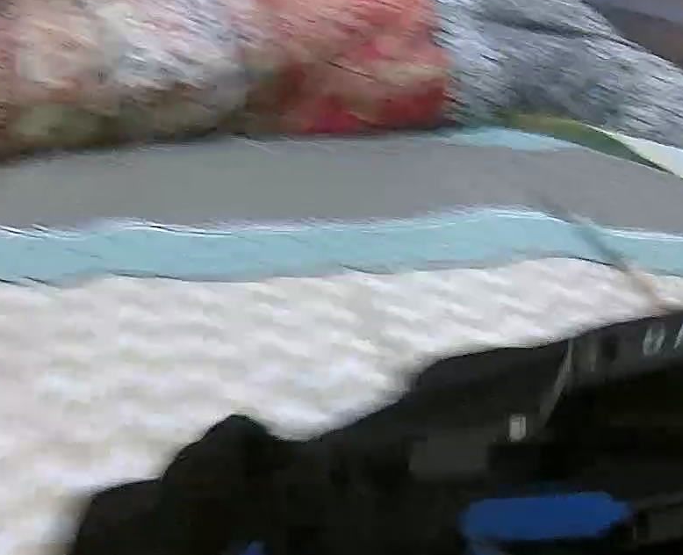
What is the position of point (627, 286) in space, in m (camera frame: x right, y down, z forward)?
(0.214, 0.001, 0.461)

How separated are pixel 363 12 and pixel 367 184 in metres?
0.26

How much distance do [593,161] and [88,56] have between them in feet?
1.93

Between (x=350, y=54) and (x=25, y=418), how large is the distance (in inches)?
22.00

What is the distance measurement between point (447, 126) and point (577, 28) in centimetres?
33.8

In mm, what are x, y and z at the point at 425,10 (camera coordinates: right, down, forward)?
(100, -341, 776)

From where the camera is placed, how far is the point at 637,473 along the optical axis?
4.69 inches

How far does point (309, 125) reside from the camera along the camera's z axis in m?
0.73

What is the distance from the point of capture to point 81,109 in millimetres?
618

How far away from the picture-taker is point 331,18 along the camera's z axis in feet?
2.33

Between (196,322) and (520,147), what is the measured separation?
0.54 meters

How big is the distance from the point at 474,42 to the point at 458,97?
88 mm

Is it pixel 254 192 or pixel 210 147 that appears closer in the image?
pixel 254 192

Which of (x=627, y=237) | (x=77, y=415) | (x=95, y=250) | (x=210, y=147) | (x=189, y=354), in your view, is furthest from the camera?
(x=210, y=147)

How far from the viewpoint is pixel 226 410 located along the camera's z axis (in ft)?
1.02

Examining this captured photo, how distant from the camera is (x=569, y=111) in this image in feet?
2.77

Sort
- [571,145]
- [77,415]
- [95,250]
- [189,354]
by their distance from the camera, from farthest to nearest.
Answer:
[571,145], [95,250], [189,354], [77,415]

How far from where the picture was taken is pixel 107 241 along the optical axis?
474 millimetres

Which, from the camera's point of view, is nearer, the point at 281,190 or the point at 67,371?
the point at 67,371

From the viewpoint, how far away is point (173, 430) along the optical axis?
29.3 centimetres

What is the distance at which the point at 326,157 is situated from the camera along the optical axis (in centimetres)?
67.9

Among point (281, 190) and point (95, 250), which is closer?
point (95, 250)

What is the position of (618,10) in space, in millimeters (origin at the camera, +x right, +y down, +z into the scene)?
(593, -619, 1278)
